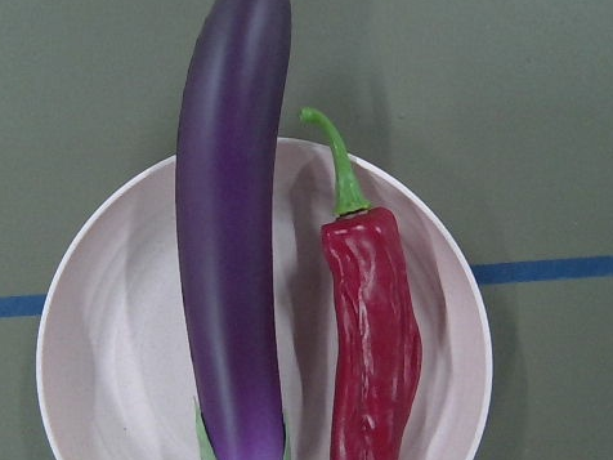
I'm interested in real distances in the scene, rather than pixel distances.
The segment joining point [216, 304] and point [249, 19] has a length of 11 cm.
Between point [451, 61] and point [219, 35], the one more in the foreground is point [219, 35].
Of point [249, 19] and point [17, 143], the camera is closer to point [249, 19].
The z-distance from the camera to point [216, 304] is 22 cm.
